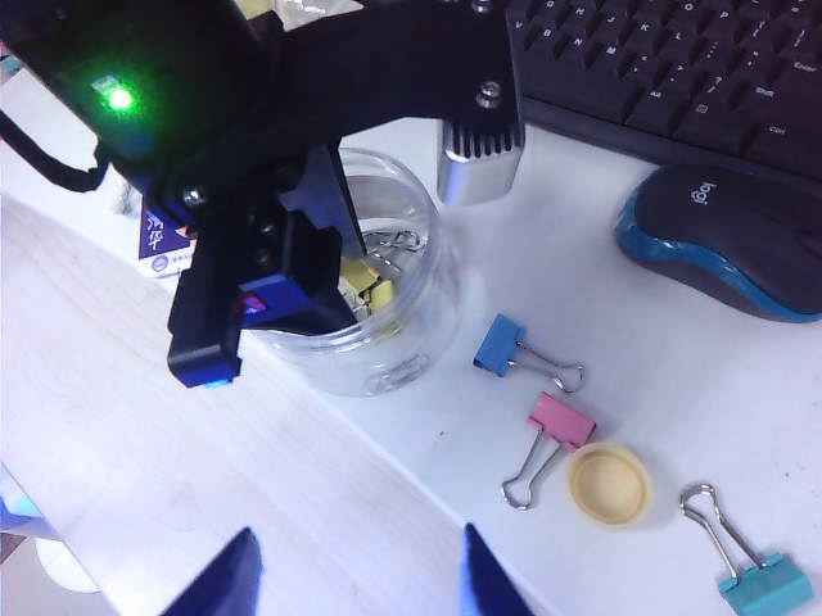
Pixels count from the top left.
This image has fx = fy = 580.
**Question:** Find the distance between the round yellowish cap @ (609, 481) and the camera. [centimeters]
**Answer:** 23.8

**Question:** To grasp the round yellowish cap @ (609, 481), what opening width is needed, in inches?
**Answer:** 1.2

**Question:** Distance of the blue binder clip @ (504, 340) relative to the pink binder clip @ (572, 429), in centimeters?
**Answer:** 5.0

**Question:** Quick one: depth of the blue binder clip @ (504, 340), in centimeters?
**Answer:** 27.2

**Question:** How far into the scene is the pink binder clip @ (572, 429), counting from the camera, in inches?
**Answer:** 9.7

